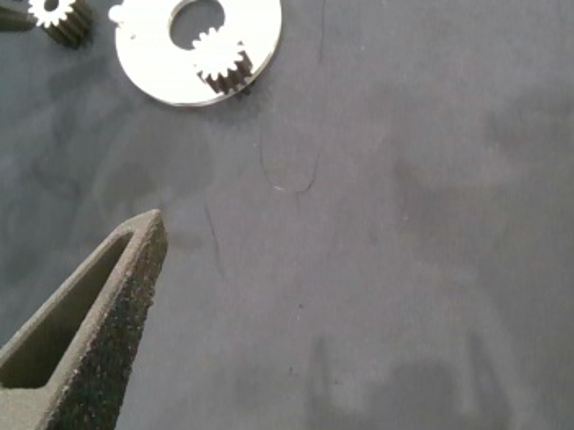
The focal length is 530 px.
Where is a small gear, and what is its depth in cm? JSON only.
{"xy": [221, 59], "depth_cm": 38.1}
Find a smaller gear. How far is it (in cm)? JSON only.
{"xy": [61, 13], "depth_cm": 42.3}
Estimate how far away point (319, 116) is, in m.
0.398
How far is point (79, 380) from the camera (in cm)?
8.0
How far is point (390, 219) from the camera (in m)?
0.377
